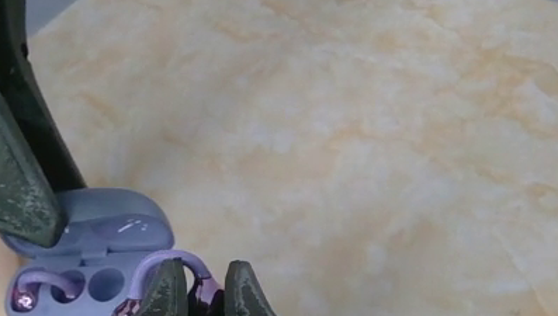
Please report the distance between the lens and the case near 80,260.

203 mm

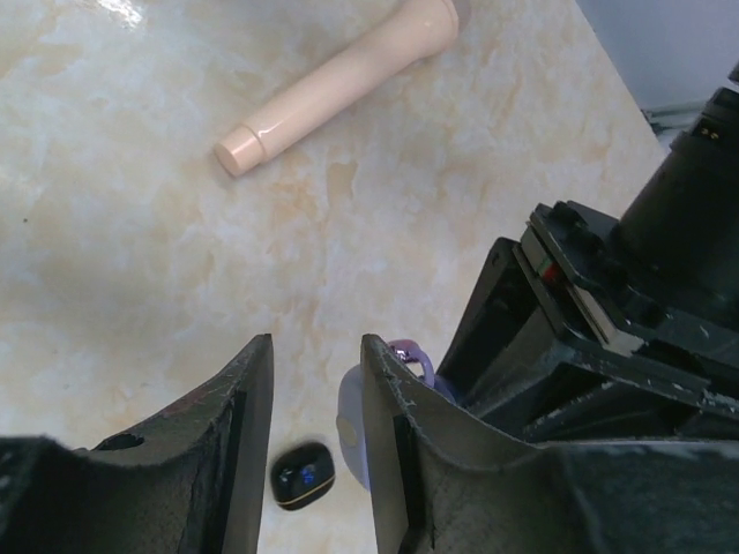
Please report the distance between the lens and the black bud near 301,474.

373 mm

